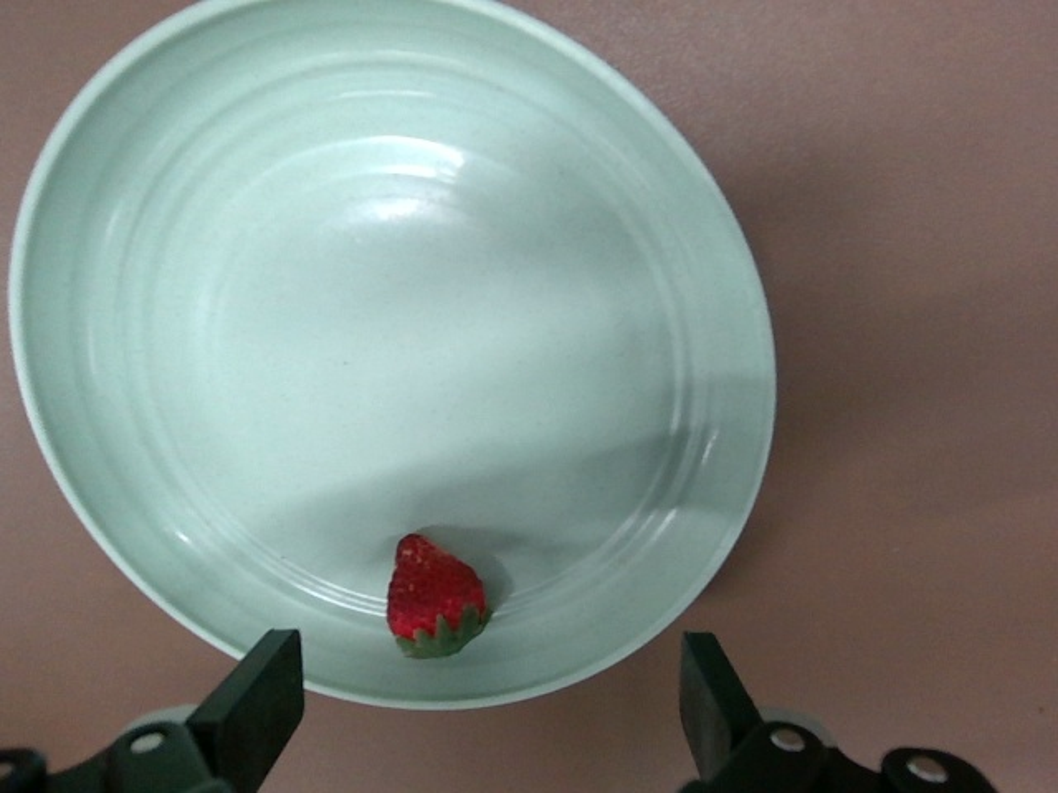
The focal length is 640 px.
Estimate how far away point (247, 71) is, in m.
0.15
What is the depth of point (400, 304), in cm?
17.6
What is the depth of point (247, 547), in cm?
20.1
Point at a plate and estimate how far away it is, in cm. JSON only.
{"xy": [199, 331], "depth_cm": 18.1}
